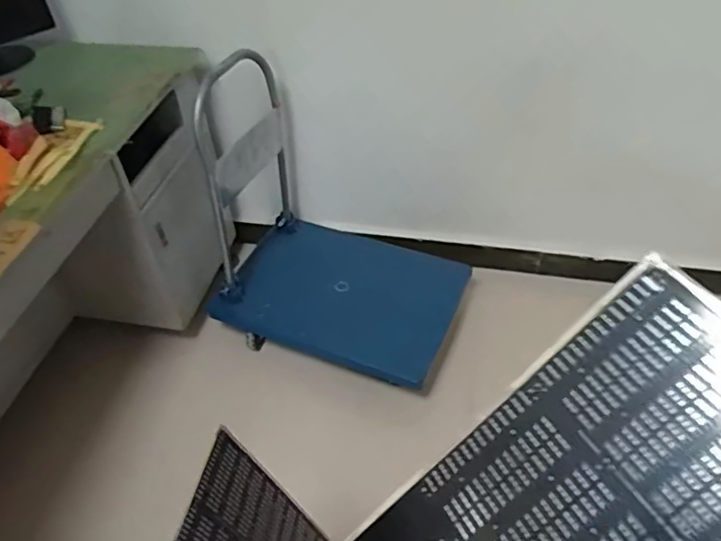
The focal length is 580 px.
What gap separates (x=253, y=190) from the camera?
5.420 feet

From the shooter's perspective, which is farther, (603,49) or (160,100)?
(603,49)

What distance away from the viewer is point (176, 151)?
1334mm

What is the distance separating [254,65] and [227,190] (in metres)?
0.31

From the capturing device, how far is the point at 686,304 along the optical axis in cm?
32.7

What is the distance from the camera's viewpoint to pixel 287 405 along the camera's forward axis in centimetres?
156.8

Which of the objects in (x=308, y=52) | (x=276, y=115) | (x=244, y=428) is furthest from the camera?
(x=244, y=428)

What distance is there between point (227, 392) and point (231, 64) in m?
0.85

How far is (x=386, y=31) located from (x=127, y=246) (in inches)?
28.42

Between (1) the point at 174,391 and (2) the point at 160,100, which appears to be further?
(1) the point at 174,391

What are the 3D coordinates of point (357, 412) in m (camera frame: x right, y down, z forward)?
(-0.007, 0.375, 1.535)

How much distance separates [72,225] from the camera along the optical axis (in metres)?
1.05

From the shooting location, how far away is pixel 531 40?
4.472 feet

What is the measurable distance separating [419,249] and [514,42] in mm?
645

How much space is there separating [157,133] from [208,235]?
1.037 feet

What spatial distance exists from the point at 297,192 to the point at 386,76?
46.1 cm

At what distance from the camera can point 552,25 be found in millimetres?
1333

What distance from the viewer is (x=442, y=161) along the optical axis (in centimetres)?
159.6

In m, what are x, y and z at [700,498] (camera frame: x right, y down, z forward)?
(0.173, 0.116, 0.295)

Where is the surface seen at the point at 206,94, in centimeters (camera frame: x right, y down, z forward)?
(-33.8, -38.3, 126.5)

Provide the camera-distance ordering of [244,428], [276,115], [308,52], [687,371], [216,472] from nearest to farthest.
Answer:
[687,371] → [216,472] → [308,52] → [276,115] → [244,428]

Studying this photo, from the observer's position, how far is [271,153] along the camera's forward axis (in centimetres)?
145.6
